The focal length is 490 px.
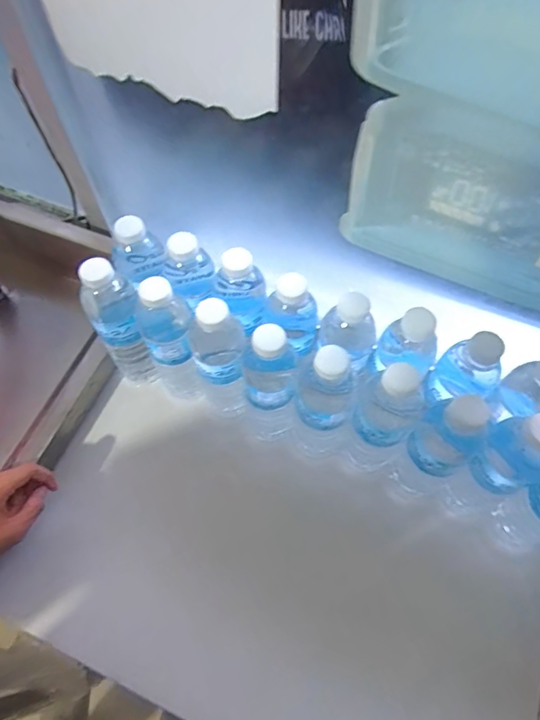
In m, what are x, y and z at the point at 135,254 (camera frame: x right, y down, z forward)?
(-0.161, -0.126, 0.584)

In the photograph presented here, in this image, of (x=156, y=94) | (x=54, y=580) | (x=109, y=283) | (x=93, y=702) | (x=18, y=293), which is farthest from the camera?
(x=93, y=702)

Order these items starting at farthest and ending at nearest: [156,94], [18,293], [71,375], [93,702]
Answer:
[93,702] → [18,293] → [71,375] → [156,94]

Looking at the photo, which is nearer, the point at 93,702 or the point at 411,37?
the point at 411,37

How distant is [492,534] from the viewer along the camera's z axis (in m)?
0.544

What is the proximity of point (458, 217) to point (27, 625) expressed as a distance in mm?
589

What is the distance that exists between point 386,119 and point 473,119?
0.196 ft

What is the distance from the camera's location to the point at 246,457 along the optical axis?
615 mm

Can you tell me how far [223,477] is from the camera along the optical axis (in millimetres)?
613

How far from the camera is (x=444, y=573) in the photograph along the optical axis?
539mm

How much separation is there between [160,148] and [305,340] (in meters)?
0.237

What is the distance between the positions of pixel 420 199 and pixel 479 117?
7.9cm

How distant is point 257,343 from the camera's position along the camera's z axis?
451 mm

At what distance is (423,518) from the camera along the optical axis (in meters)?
0.561

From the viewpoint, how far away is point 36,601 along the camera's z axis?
53.3cm

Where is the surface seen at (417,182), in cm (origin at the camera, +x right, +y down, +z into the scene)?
(11.7, -14.1, 38.7)

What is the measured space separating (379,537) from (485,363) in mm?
246

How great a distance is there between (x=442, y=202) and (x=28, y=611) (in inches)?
22.91

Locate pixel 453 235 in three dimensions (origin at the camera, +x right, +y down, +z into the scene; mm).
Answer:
(157, -107, 415)

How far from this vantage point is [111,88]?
43.6cm

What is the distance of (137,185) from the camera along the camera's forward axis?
0.513 metres

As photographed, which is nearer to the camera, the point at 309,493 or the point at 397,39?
the point at 397,39

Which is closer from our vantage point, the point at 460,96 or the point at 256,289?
the point at 460,96
